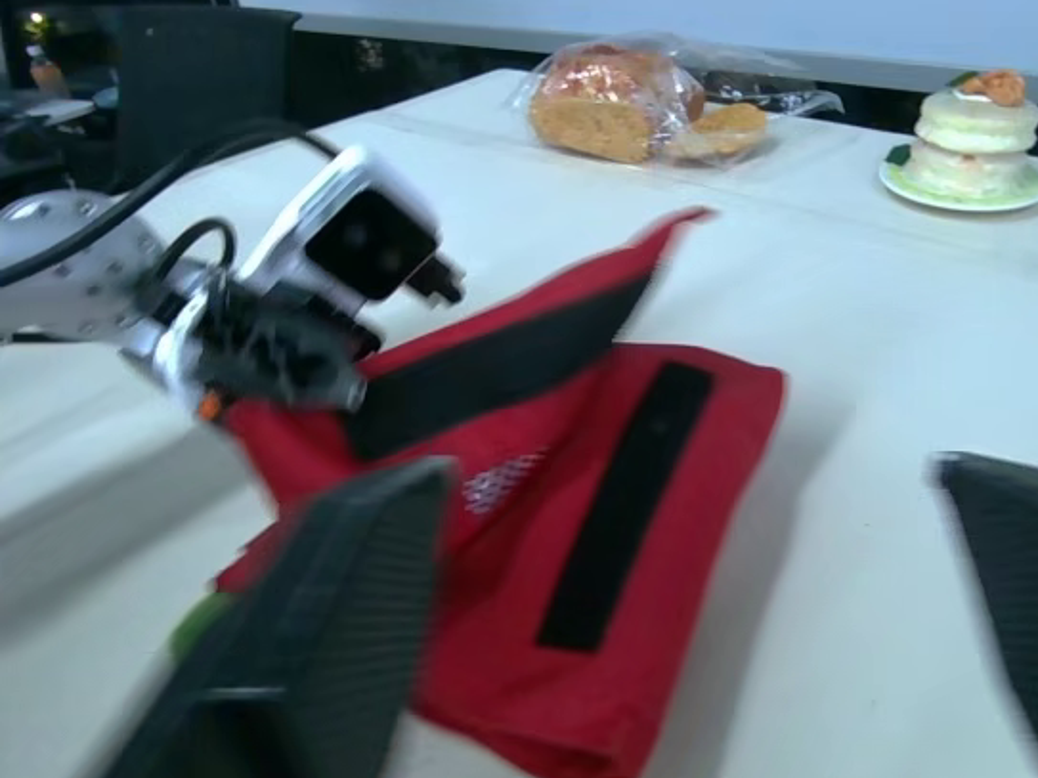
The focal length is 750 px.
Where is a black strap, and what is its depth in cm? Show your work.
Pixel: (660, 429)
Opposite edges: (594, 496), (650, 520)
Size in pixels = sqrt((650 - 594)**2 + (520 - 496)**2) = 61 px
Physical size ~ 2.2 cm
Distance from the camera = focal length * physical size / size in pixels = 750 * 2.2 / 61 = 27.0 cm
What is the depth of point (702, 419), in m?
0.278
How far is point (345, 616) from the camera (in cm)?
6.6
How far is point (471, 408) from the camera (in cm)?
24.5
